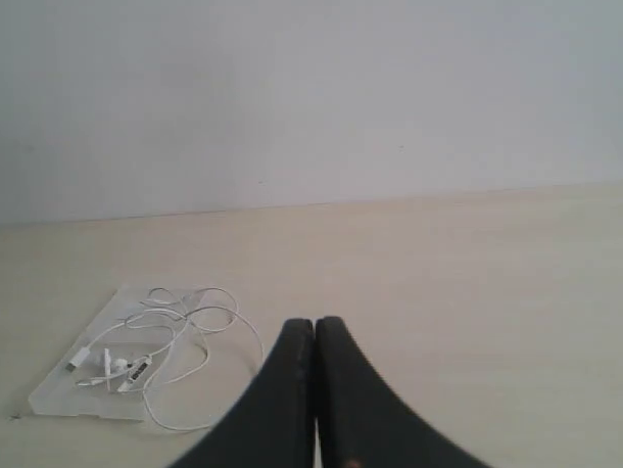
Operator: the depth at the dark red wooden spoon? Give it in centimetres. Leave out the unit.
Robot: dark red wooden spoon not found
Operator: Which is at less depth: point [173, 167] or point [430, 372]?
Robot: point [430, 372]
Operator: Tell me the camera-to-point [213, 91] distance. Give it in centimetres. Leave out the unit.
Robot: 67.7
